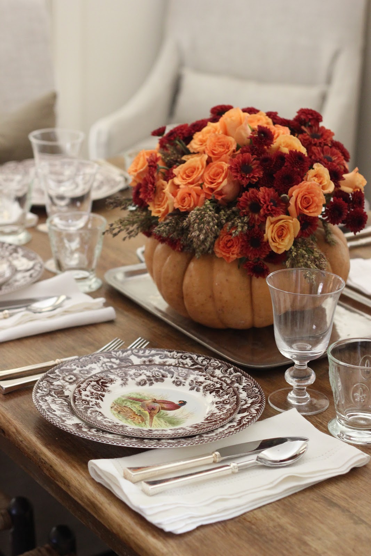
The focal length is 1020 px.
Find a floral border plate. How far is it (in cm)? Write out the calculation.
Pixel: (87, 365)
Edge pixels: (32, 393), (264, 399)
Apparent size = sqrt((264 - 32)^2 + (399 - 393)^2) = 232 px
Actual size: about 27.9 cm
Depth = focal length * actual size / apparent size = 1020 * 27.9 / 232 = 122.7 cm
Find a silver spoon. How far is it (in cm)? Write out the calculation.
Pixel: (261, 458)
Edge pixels: (143, 490), (306, 447)
Apparent size = sqrt((306 - 143)^2 + (490 - 447)^2) = 169 px
Actual size: about 18.5 cm
Depth = focal length * actual size / apparent size = 1020 * 18.5 / 169 = 111.7 cm
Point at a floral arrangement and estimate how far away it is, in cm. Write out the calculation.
Pixel: (246, 189)
Edge pixels: (121, 203), (364, 185)
Apparent size = sqrt((364 - 121)^2 + (203 - 185)^2) = 244 px
Actual size: about 32.6 cm
Depth = focal length * actual size / apparent size = 1020 * 32.6 / 244 = 136.3 cm
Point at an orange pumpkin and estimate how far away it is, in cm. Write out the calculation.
Pixel: (224, 283)
Edge pixels: (159, 288), (347, 273)
Apparent size = sqrt((347 - 159)^2 + (288 - 273)^2) = 189 px
Actual size: about 26.0 cm
Depth = focal length * actual size / apparent size = 1020 * 26.0 / 189 = 140.3 cm
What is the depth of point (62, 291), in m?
1.56
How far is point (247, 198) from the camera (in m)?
1.32
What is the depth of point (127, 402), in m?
1.21
